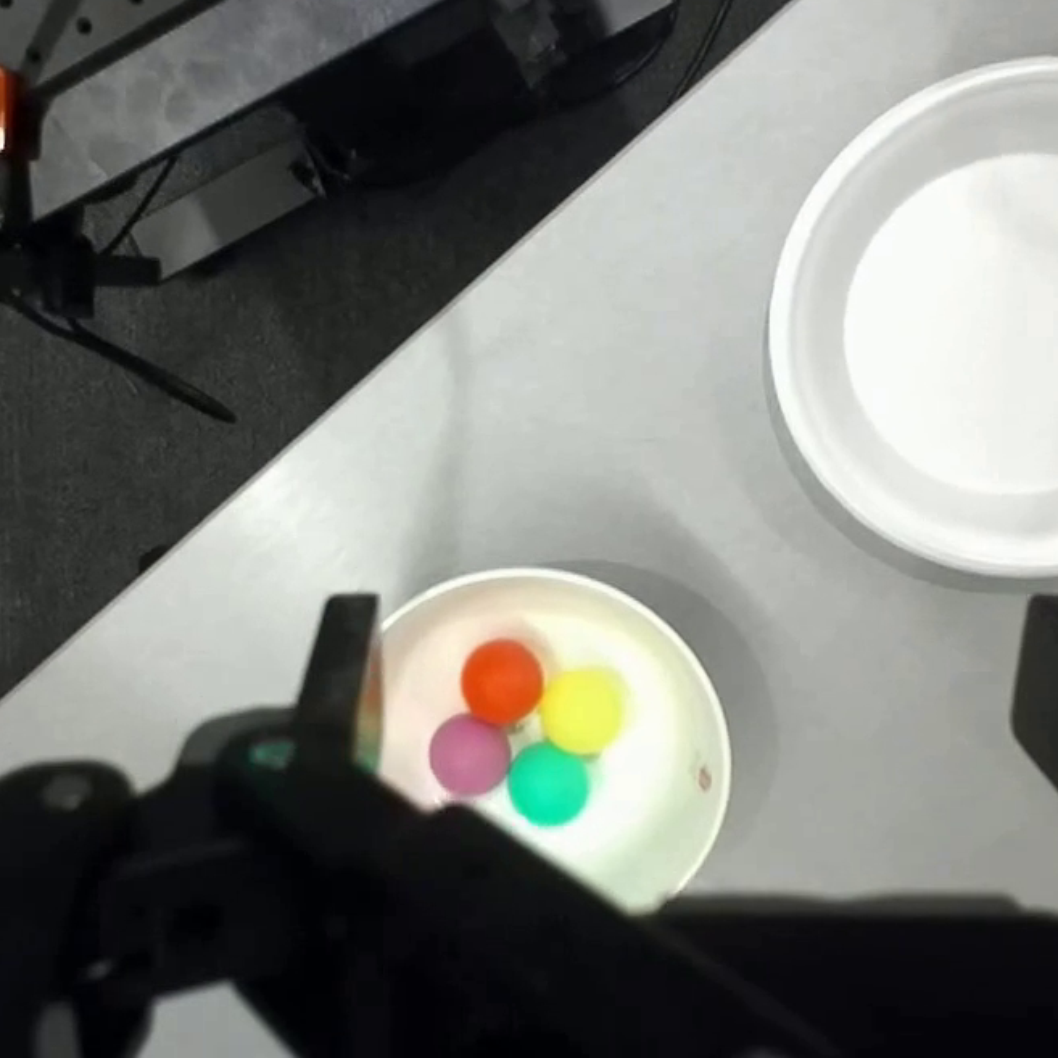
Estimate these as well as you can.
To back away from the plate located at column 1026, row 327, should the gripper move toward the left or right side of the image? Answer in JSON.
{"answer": "left"}
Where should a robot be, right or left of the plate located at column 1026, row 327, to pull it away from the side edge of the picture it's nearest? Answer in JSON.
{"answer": "left"}
